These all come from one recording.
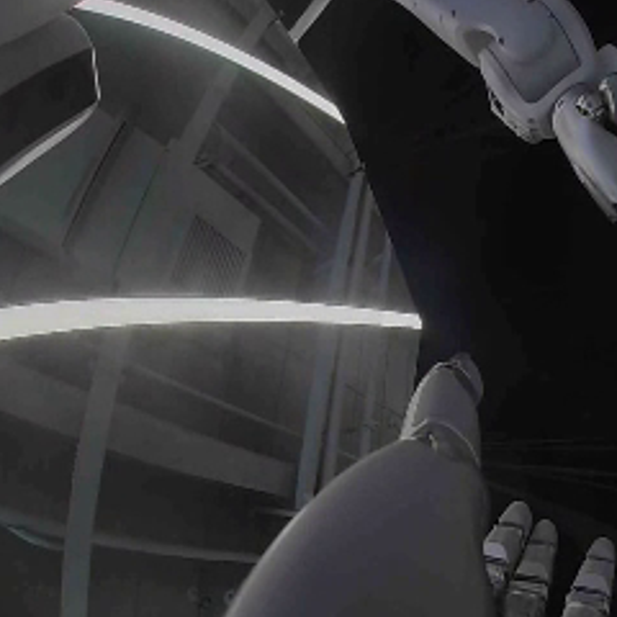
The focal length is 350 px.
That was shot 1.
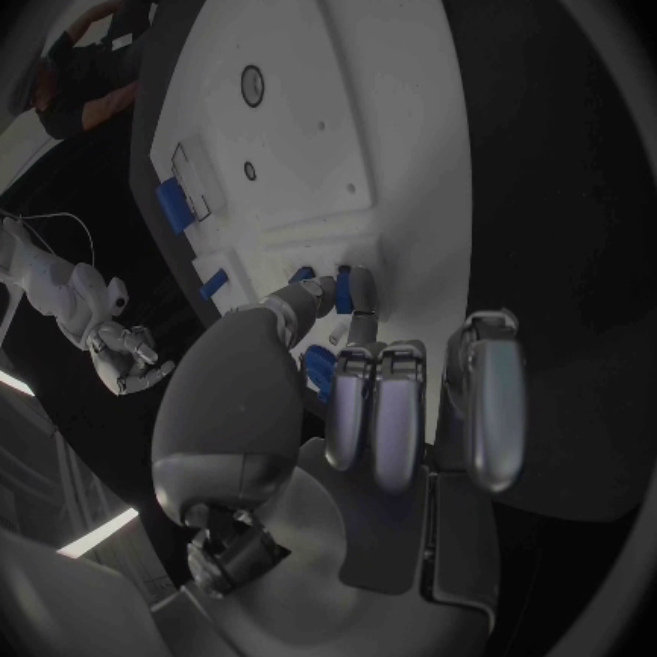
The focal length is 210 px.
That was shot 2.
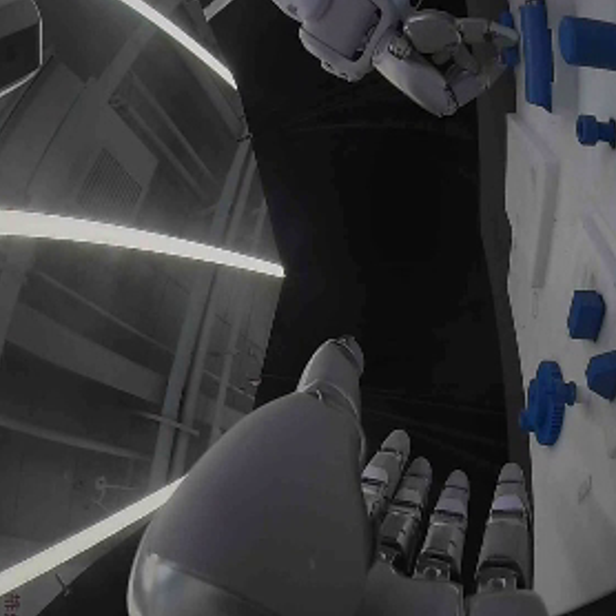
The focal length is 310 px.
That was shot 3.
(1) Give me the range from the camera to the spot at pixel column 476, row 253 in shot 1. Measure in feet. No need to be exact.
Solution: 5
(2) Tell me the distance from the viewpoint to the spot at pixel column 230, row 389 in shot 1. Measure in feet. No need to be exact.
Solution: 8
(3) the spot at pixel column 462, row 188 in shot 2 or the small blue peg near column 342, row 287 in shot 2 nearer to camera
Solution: spot at pixel column 462, row 188 in shot 2
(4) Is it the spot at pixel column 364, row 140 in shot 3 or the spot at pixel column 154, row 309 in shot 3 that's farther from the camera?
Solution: spot at pixel column 154, row 309 in shot 3
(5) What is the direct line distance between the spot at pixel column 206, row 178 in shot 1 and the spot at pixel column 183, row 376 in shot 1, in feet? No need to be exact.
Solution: 4
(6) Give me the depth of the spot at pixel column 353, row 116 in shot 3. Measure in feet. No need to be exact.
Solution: 4
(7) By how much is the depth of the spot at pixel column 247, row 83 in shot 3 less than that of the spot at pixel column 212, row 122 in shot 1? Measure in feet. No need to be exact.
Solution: 4
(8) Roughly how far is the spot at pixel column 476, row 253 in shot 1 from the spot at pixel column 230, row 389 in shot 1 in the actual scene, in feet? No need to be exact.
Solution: 6
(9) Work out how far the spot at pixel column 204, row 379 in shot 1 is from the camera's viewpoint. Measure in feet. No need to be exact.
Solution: 8
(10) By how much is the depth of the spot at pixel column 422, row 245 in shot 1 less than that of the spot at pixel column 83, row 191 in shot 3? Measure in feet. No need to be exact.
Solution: 1
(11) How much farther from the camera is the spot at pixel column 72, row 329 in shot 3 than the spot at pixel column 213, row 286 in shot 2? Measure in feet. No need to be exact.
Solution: 5
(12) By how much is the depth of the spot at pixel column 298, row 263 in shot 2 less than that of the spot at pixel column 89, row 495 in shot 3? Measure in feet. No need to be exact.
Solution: 6
